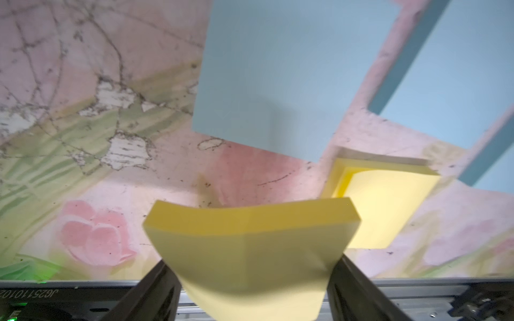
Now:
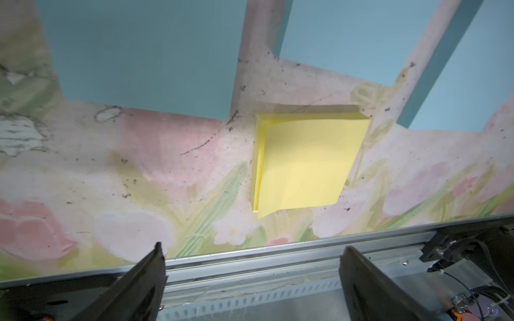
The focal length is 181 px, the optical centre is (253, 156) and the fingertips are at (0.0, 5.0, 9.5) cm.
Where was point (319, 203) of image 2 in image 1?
[371, 246]
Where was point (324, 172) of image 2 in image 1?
[385, 218]
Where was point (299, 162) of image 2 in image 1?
[366, 207]
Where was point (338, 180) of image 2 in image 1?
[395, 227]
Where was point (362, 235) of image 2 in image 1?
[396, 280]
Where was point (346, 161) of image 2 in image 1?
[407, 210]
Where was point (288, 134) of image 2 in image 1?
[366, 181]
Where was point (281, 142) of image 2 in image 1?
[358, 188]
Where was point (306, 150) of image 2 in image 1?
[376, 197]
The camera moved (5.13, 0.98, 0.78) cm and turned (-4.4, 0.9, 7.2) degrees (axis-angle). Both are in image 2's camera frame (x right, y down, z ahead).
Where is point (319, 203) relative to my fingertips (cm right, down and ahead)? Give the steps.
Same point in image 1: (371, 246)
Lens distortion: small
With the camera's turn undone = (371, 246) rotated by (4.4, -0.9, -7.2) degrees = (372, 214)
Parallax in x = 372 - 319 = 53 px
Pixels from centre = 372 - 253 = 119 px
Depth = (focal length * move right - pixels from centre * move ahead) / parallax = (181 * 5.13 - 119 * 0.78) / 53 = (928.53 - 92.82) / 53 = 835.71 / 53 = 15.8 cm
Right of the camera: about 5.8 cm
Down from the camera: about 3.9 cm
From the fingertips = (right, down, depth) - fingertips = (5.8, 3.9, 15.8) - (0.0, 5.0, 9.5) = (5.8, -1.1, 6.3) cm
Between the fingers? no
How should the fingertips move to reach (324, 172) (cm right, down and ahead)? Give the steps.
Same point in image 1: (385, 218)
Lens distortion: small
With the camera's turn undone = (385, 218) rotated by (4.4, -0.9, -7.2) degrees = (384, 186)
Parallax in x = 384 - 324 = 60 px
Pixels from centre = 384 - 253 = 131 px
Depth = (focal length * move right - pixels from centre * move ahead) / parallax = (181 * 5.13 - 131 * 0.78) / 60 = (928.53 - 102.18) / 60 = 826.35 / 60 = 13.8 cm
Right of the camera = (x - centre x) * depth / focal length = (324 - 253) * 13.8 / 181 = 5.4 cm
Down from the camera = (y - centre y) * depth / focal length = (172 - 156) * 13.8 / 181 = 1.2 cm
From the fingertips = (right, down, depth) - fingertips = (5.4, 1.2, 13.8) - (0.0, 5.0, 9.5) = (5.4, -3.8, 4.3) cm
Between the fingers? no
